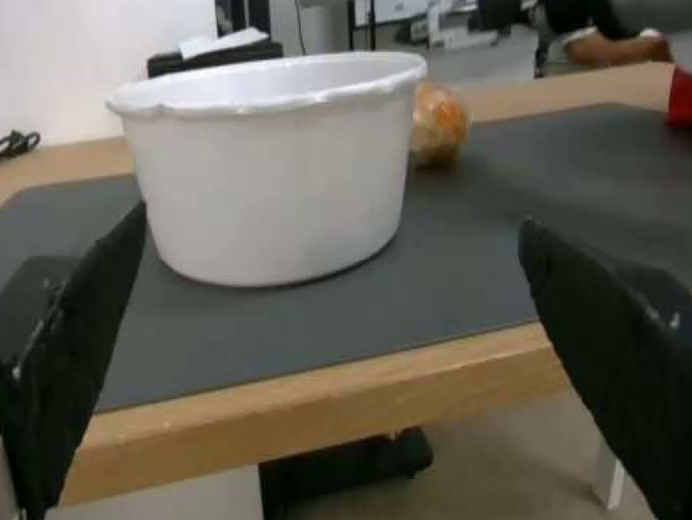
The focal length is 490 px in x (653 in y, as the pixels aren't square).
Tell me the distance from the viewpoint to the surface at (268, 378). Report lengths in centimetres.
That's 24.7 centimeters.

What's the distance from my viewpoint to the surface at (249, 326) in centimetres?
Somewhere near 27.9 centimeters.

I'd like to know the distance between the surface at (643, 440) and the surface at (315, 85). Report lengths in centimetres.
I'd say 38.9 centimeters.

Tell me if the surface at (369, 59) is nearer to the camera than 30 centimeters.
Nope

